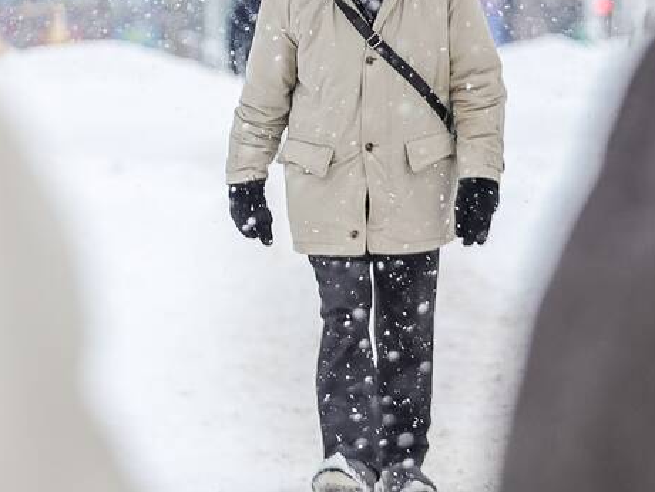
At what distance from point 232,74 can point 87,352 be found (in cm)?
3014

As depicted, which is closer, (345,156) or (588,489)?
(588,489)

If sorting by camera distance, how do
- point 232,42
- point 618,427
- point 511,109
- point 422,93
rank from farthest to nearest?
point 511,109 > point 232,42 > point 422,93 > point 618,427

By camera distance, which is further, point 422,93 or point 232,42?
point 232,42

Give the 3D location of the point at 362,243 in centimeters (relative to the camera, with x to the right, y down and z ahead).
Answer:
(12, -1, 1196)

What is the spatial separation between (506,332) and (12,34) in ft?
105

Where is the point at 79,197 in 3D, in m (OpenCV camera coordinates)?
(-1.47, -0.29, 21.43)

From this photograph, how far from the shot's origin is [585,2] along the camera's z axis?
182 ft

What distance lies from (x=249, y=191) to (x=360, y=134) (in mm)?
537

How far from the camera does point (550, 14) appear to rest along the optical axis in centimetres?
5533

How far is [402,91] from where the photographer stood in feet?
39.2

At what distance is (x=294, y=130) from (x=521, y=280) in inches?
342

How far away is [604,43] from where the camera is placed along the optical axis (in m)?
47.4

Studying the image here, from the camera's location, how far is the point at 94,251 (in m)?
18.9

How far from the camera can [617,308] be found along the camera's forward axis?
2627mm

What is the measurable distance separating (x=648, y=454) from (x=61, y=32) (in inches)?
1824

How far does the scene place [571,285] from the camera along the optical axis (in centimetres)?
270

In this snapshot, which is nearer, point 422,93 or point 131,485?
point 131,485

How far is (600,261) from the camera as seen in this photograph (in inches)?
105

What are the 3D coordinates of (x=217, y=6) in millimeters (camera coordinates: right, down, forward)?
(-1609, -3487, 52615)

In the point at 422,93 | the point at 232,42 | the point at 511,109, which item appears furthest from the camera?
the point at 511,109

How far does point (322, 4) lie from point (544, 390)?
30.5 ft

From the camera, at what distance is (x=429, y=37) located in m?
11.9
